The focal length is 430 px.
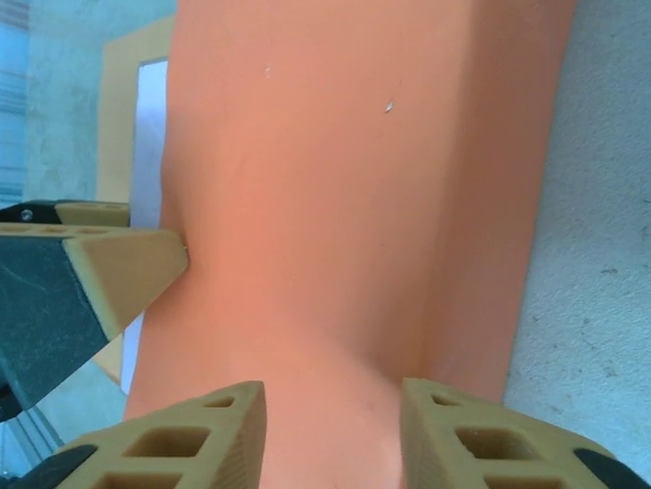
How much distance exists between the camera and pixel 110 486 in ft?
0.195

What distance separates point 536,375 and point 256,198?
110 mm

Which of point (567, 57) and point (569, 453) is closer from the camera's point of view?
point (569, 453)

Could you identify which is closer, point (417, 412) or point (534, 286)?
point (417, 412)

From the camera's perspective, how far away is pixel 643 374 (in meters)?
0.124

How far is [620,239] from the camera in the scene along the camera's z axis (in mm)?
127

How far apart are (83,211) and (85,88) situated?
0.867ft

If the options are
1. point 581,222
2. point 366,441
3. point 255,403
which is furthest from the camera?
point 581,222

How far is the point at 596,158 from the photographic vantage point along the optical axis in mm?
131

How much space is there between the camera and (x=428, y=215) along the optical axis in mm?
92

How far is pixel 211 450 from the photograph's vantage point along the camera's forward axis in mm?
64

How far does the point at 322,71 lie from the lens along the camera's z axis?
0.363 ft

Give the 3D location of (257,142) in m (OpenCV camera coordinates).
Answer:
(-0.020, -0.031, 0.130)

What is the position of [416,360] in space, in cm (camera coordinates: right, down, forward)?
(2.0, 2.6, 9.5)

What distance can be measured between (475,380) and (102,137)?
0.374 metres

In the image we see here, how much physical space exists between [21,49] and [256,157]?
1.906 ft

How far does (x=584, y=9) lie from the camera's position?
0.433 ft

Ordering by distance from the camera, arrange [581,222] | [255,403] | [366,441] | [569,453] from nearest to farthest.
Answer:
[569,453], [255,403], [366,441], [581,222]

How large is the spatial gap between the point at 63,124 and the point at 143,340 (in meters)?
0.363

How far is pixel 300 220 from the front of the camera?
0.118 meters

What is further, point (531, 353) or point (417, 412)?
point (531, 353)

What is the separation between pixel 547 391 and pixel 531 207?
62 mm

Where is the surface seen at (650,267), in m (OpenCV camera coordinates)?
(0.095, 0.007, 0.122)
